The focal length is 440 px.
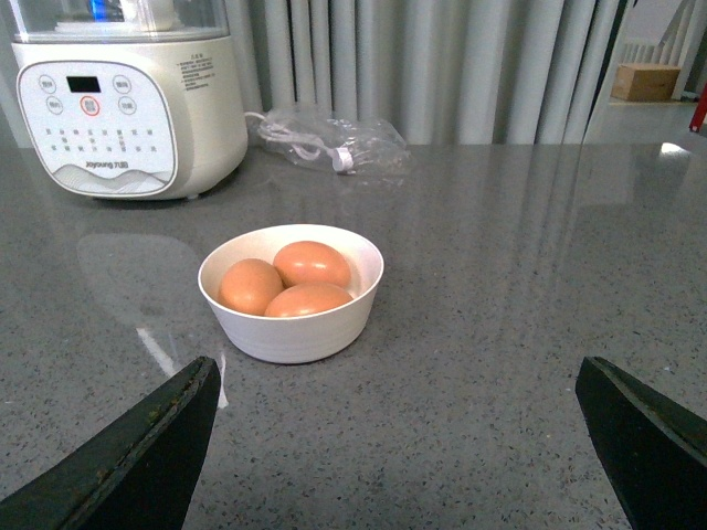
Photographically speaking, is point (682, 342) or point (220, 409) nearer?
point (220, 409)

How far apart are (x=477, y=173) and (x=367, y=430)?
0.44m

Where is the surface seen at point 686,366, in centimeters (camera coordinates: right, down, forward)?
(20.4, 5.9, 26.8)

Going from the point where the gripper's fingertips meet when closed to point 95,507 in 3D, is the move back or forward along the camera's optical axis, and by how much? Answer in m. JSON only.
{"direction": "back", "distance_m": 0.041}

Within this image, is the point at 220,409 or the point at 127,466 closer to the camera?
the point at 127,466

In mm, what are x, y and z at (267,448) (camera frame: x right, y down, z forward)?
(-43, 89, 219)

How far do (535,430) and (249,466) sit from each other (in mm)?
146

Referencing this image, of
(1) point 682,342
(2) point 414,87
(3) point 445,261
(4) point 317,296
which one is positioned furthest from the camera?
(2) point 414,87

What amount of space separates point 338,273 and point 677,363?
0.725 feet

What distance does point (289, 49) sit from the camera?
2.133 ft

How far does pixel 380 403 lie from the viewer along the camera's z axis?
24.3 centimetres

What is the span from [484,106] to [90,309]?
0.61 metres

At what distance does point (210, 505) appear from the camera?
194 millimetres

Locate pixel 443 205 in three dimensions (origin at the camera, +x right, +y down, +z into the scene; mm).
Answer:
(99, -72, 488)

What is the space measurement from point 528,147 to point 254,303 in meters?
0.57

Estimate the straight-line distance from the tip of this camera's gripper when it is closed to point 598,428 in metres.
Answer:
0.05

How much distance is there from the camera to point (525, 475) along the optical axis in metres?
0.21

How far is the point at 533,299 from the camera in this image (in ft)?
1.08

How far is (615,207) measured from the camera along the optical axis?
48.3 centimetres

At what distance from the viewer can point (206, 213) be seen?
469mm

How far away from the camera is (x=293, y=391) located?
25.2 cm

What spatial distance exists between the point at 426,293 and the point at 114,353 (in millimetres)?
220

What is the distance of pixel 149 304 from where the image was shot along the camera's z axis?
32.7cm

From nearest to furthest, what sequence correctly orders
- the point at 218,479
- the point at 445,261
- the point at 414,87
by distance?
1. the point at 218,479
2. the point at 445,261
3. the point at 414,87

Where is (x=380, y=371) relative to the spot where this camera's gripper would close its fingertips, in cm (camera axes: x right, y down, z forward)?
(0.8, 3.8, 16.4)

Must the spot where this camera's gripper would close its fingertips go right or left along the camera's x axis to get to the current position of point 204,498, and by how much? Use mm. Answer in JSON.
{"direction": "left", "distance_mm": 75}

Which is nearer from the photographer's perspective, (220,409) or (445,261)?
(220,409)
